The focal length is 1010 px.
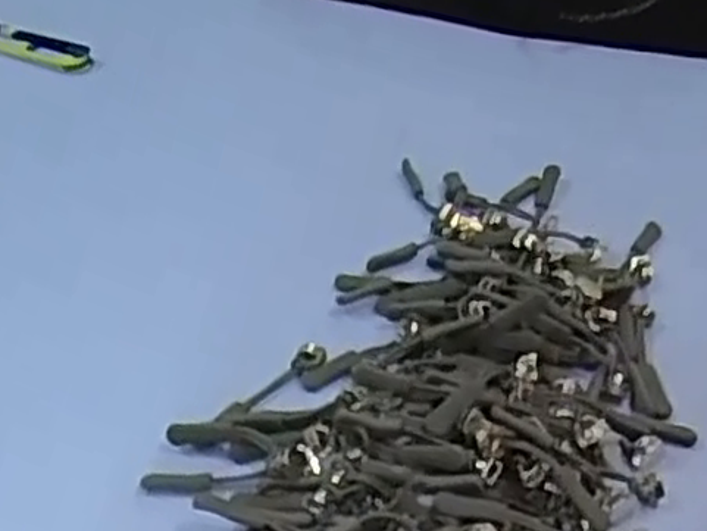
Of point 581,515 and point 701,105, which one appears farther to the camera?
point 701,105

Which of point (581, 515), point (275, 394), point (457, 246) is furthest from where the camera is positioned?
point (457, 246)

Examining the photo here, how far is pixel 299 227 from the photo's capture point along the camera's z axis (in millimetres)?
692

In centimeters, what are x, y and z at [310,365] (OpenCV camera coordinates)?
(-1.7, 4.0, 40.6)

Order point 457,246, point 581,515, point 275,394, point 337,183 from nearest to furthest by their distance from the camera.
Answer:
point 581,515
point 275,394
point 457,246
point 337,183

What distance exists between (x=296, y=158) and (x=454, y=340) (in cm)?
28.6

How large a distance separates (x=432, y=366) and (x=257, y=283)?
1.078ft

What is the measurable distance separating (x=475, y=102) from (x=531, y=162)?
0.166 feet

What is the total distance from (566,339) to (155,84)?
38.8cm

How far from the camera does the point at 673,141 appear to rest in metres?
0.564

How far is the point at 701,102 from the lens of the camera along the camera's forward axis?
567 millimetres

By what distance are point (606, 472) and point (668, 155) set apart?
25.8cm

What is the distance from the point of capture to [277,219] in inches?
27.27

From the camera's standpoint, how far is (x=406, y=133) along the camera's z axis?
24.87 inches

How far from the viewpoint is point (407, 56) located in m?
0.624

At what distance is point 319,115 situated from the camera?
63.3 cm

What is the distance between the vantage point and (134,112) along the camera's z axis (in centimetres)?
68.9

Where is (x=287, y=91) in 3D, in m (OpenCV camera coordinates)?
(-0.041, -0.109, 0.627)

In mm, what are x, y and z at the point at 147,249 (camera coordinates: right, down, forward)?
(-141, -12, 700)

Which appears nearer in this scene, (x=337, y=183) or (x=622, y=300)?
(x=622, y=300)

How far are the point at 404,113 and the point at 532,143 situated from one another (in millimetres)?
81

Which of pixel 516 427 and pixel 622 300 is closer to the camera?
pixel 516 427

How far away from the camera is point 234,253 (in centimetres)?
70.6
